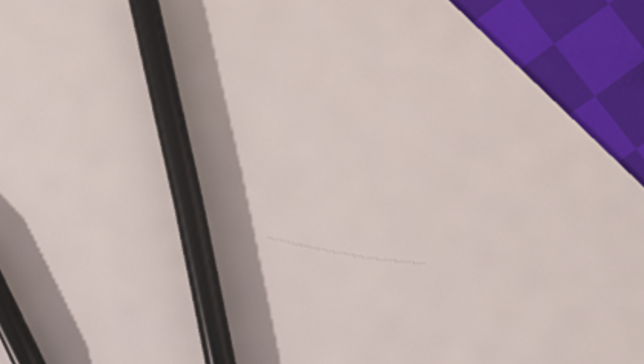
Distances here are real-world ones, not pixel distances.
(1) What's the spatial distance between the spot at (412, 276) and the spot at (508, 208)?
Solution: 2.6 centimeters.
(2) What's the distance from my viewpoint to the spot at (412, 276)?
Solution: 18.3 centimeters.
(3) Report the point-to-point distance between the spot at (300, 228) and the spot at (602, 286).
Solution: 6.9 centimeters.
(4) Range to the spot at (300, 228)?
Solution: 18.4 centimeters.
